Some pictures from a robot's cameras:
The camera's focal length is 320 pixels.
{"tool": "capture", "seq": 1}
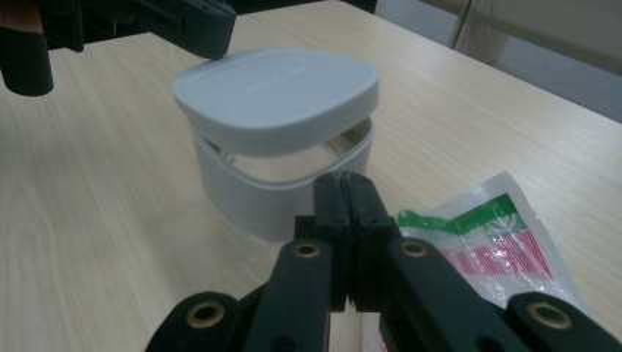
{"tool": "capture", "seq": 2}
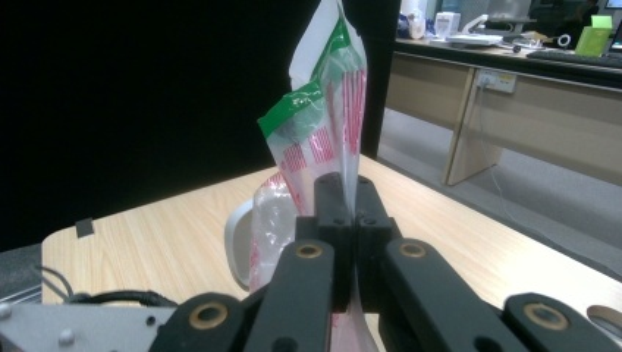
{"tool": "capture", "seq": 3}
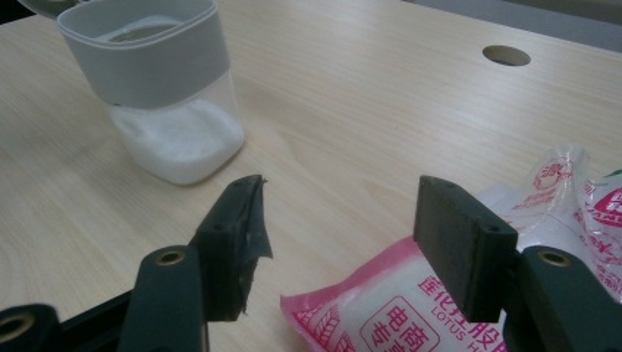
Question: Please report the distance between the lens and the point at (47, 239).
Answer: 198 mm

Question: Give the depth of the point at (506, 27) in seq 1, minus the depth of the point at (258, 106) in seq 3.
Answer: 1171 mm

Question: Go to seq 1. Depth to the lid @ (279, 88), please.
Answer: 145 mm

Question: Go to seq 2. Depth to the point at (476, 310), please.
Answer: 52 mm

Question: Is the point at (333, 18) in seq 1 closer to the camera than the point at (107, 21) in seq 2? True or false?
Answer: True

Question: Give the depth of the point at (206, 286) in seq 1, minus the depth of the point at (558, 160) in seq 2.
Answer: -1284 mm

